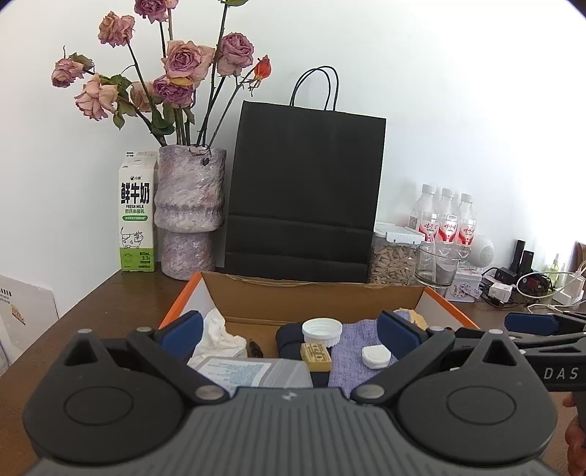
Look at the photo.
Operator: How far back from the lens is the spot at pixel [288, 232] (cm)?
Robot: 46.9 cm
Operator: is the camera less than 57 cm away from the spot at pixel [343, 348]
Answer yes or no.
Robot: yes
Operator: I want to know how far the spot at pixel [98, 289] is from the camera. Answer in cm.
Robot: 38.6 cm
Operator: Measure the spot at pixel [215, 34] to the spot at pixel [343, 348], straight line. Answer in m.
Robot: 0.642 m
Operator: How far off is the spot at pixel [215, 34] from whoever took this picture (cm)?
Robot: 45.6 cm
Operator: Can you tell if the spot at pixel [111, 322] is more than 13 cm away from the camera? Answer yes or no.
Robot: yes
